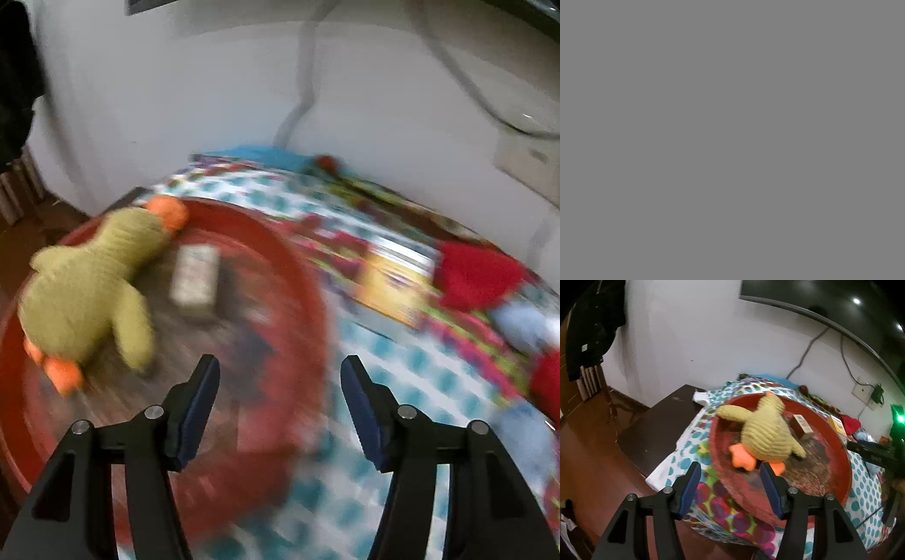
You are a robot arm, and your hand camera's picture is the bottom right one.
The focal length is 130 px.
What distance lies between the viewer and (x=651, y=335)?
22.07 inches

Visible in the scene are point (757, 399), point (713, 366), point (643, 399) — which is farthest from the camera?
point (643, 399)

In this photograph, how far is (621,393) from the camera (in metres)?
1.19

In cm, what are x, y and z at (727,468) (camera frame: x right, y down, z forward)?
(-0.5, 6.7, 21.2)

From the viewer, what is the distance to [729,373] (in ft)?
1.84

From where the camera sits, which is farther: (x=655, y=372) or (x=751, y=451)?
(x=655, y=372)

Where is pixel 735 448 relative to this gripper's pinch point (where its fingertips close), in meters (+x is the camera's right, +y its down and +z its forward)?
(0.010, -0.003, 0.082)

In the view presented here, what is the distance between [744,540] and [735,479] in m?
0.10

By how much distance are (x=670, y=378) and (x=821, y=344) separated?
2.660ft

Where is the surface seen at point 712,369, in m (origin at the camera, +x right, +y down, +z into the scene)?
(-0.082, -0.279, 0.581)

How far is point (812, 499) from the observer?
65mm

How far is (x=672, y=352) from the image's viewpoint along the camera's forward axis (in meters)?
0.59

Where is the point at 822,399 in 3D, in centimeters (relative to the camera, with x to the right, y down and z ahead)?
(38.2, -12.2, 44.0)

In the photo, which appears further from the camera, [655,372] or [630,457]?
[655,372]

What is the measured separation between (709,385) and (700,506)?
0.59m

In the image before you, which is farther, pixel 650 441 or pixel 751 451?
pixel 650 441

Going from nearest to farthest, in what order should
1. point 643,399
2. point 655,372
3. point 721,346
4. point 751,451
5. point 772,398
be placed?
point 751,451, point 772,398, point 721,346, point 655,372, point 643,399

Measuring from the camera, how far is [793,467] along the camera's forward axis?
0.754ft

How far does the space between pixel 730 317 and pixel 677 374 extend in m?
0.44

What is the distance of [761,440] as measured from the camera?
0.621 ft

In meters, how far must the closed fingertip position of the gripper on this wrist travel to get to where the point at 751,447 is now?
0.08

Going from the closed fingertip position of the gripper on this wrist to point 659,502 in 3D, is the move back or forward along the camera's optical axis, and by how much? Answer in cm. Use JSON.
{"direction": "back", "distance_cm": 7.0}

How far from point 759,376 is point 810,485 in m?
0.42

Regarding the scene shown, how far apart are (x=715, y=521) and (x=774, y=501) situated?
136mm

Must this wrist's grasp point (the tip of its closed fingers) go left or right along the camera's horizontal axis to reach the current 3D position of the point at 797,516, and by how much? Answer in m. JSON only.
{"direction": "right", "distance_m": 0.036}

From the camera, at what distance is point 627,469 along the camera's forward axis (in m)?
0.80

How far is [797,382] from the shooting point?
455mm
